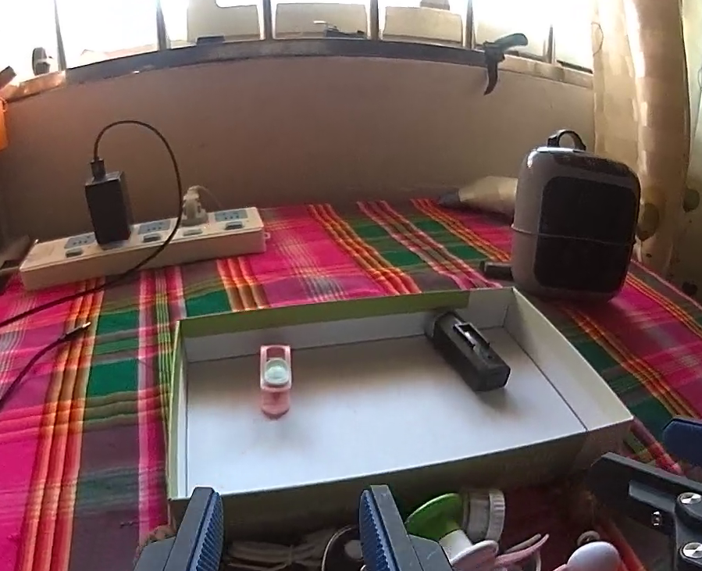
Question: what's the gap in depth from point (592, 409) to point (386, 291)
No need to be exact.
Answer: 6 inches.

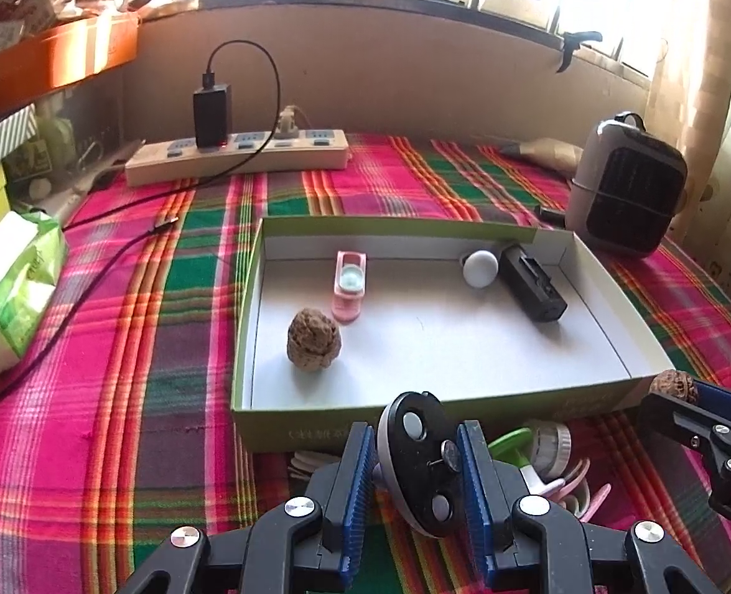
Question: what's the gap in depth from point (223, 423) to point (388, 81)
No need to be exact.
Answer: 13 inches.

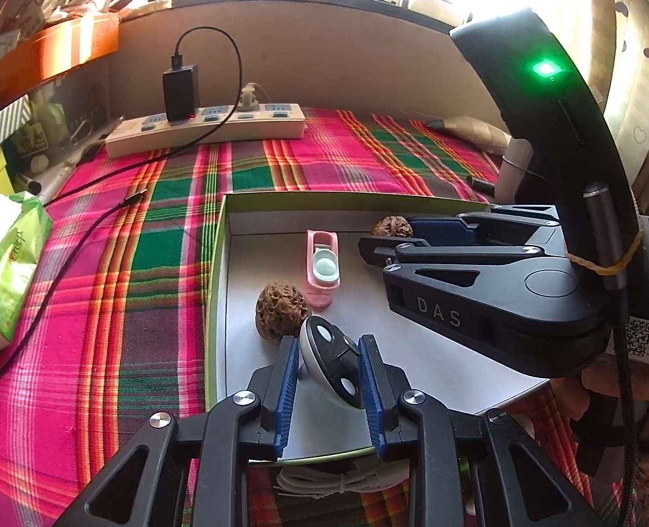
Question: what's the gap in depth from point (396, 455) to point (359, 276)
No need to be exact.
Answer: 4 inches.

